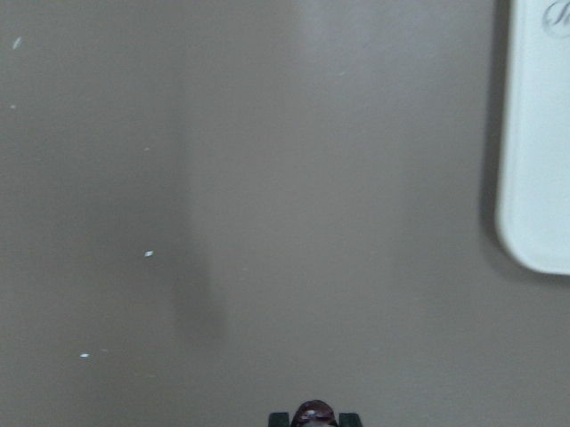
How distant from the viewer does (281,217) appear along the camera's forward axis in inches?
8.85

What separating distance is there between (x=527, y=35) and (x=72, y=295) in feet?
0.979

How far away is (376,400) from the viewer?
0.737 ft

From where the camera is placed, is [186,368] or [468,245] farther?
[468,245]

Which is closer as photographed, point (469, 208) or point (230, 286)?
point (230, 286)

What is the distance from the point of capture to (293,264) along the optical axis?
0.733 feet

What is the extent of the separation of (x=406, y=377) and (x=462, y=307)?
0.051 m

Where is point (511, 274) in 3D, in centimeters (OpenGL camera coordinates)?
(13.1, -3.4, -23.9)

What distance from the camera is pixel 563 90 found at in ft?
0.821

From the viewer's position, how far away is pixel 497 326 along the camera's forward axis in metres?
0.236

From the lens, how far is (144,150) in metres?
0.218

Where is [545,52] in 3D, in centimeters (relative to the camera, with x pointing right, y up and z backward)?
(15.8, 9.9, -25.0)

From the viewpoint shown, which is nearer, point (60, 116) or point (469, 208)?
point (60, 116)

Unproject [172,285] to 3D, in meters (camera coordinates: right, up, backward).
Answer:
(-0.059, -0.036, -0.215)

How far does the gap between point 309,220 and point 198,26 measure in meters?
0.122

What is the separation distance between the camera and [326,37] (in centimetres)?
23.5

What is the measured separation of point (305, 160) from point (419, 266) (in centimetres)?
8.7

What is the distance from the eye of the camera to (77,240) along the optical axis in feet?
0.693

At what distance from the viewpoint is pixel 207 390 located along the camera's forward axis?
8.41 inches

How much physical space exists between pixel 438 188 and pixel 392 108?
0.053 meters

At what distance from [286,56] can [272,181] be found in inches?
2.80
